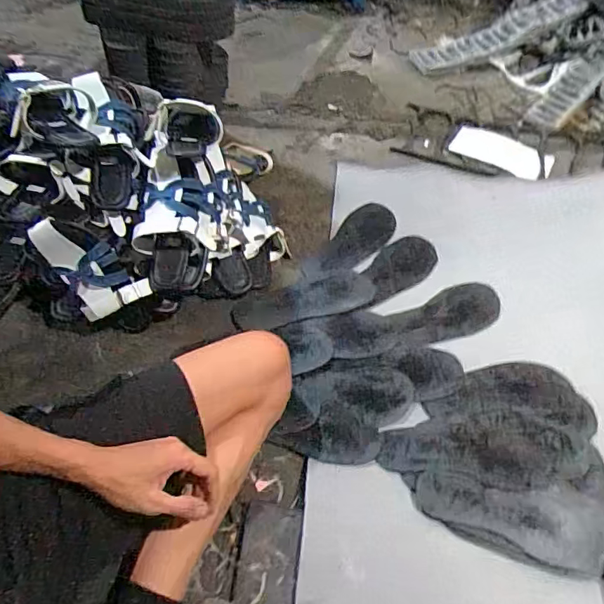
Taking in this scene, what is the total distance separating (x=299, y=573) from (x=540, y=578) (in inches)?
12.21

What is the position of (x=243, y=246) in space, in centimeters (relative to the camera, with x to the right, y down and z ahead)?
(-10.3, -9.9, 88.6)

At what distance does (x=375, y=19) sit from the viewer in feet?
5.305

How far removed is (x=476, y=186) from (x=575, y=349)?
0.441 m

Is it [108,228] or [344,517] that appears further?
[108,228]

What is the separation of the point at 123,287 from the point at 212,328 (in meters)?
0.168

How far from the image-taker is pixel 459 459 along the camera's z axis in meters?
0.724

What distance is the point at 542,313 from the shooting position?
0.907 metres

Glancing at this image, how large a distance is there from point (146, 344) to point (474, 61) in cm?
127.7

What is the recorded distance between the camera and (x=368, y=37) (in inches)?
59.71

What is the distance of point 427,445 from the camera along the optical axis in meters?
0.736

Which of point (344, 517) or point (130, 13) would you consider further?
point (130, 13)

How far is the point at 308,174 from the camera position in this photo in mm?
1148

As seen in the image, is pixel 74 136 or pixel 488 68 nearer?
pixel 74 136

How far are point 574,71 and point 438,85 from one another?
40.1 centimetres

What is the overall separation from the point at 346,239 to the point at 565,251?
1.410 feet

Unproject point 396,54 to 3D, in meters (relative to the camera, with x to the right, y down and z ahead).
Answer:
(0.279, -0.734, 1.476)

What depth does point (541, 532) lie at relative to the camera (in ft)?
2.194

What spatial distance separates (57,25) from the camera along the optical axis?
1408mm

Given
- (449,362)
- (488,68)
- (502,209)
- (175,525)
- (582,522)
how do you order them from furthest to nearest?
(488,68) → (502,209) → (449,362) → (582,522) → (175,525)

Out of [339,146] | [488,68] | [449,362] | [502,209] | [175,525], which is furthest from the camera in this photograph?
[488,68]

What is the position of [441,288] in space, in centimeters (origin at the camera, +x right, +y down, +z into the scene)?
(26.4, -2.5, 94.6)

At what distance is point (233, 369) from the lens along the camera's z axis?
0.670m
